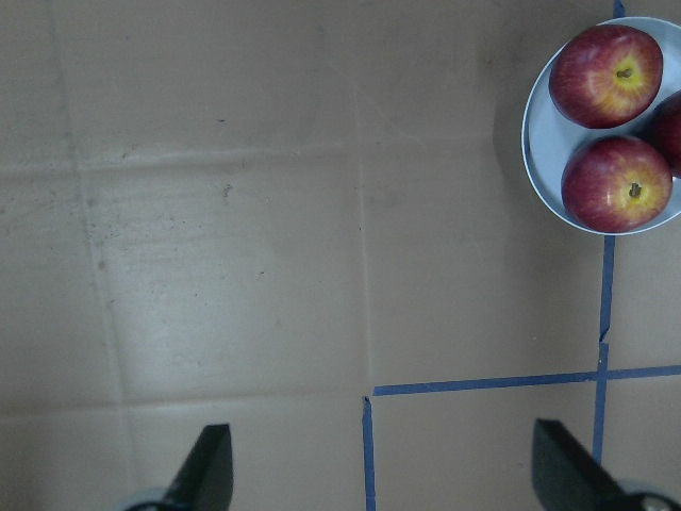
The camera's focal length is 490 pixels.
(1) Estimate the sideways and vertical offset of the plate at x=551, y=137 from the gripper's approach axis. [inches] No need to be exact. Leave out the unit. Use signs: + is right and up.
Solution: 7, 5
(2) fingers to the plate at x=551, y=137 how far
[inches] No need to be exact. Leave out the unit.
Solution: 14
